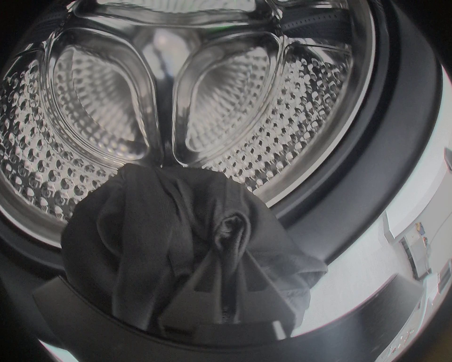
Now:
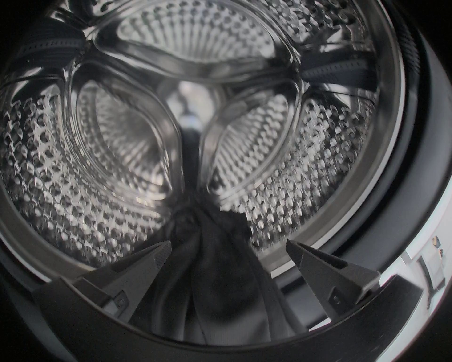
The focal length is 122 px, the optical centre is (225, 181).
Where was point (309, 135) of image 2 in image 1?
[291, 89]
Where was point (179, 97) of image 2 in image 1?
[153, 48]
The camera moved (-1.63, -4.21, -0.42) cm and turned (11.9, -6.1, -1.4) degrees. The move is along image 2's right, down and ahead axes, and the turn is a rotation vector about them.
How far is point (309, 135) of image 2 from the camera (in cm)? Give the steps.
In image 1: (291, 89)
Lens distortion: too large to triangulate
Depth ≈ 20.3 cm
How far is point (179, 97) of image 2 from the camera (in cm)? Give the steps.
In image 1: (153, 48)
Lens distortion: too large to triangulate
Depth ≈ 15.2 cm
